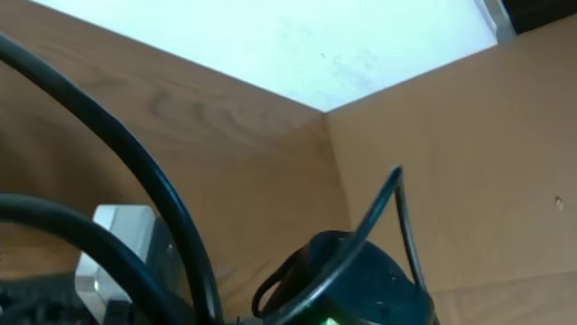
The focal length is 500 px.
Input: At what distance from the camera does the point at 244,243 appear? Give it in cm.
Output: 70.7 centimeters
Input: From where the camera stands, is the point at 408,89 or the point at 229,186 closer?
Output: the point at 229,186
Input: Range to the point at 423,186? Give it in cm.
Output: 100.2 centimeters
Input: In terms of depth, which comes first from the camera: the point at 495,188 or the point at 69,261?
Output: the point at 69,261
